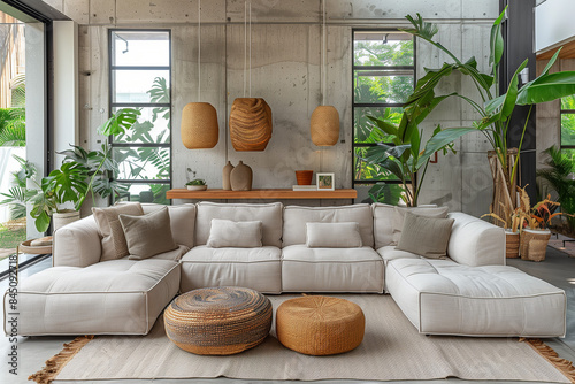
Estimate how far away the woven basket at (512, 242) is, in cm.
528.7
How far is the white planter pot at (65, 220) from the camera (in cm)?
506.2
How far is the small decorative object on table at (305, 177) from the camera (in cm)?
557.0
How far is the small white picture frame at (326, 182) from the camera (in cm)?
556.2
